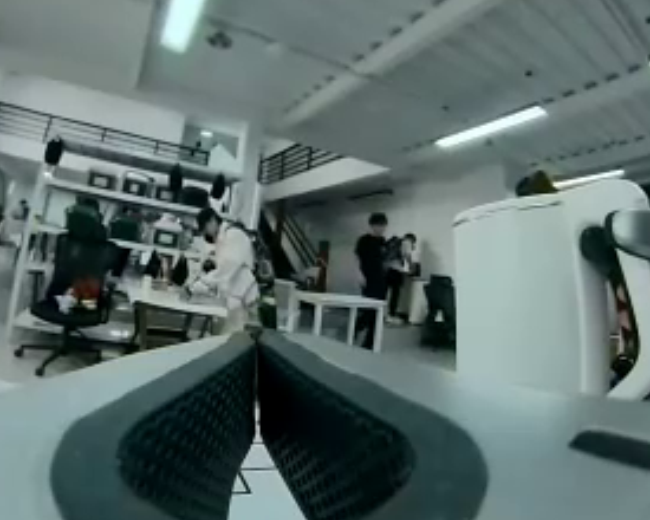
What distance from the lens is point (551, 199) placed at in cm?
27.0

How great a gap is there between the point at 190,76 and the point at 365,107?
196.3cm

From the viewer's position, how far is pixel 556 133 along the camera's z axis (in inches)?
161.85

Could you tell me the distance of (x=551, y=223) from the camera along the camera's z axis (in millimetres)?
264

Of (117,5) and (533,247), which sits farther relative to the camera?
(117,5)

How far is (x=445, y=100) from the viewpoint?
3.530 metres

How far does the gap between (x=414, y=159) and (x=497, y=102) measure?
141.1 cm

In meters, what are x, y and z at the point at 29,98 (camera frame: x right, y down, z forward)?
(-4.666, -2.361, 4.017)

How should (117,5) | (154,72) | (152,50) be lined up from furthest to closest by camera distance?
(154,72) → (152,50) → (117,5)

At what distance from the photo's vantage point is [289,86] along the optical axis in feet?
10.960

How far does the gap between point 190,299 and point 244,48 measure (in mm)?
2177

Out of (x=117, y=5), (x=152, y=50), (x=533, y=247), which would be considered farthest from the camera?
(x=152, y=50)

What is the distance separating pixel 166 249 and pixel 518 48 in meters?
3.407

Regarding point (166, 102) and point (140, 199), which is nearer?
point (140, 199)

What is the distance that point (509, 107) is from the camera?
11.789 feet

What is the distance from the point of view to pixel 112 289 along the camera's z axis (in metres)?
2.455

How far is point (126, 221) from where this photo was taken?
2766mm

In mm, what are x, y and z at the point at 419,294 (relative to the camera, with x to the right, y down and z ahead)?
(1398, 526, 5542)

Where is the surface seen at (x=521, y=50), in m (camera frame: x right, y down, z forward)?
(1.739, -1.616, 2.583)

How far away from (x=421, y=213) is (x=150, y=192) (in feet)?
12.500

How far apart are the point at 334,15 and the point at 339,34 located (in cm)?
24.2

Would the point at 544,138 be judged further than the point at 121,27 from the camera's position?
Yes

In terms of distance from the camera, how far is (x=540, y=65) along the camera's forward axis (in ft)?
9.072
